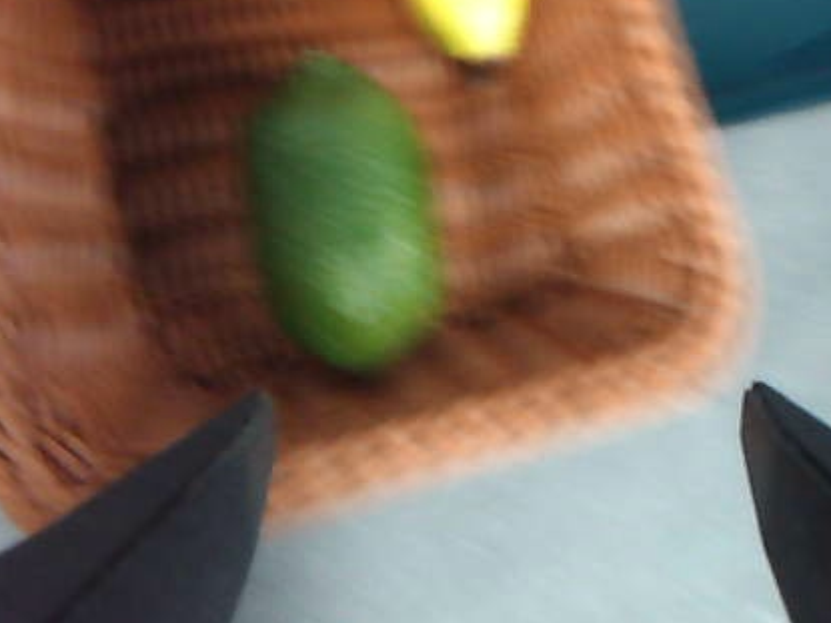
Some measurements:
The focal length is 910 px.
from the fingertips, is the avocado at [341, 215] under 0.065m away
No.
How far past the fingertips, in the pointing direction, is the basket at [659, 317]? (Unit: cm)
12.4
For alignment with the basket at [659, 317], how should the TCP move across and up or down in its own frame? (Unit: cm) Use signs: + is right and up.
[4.1, -5.2]
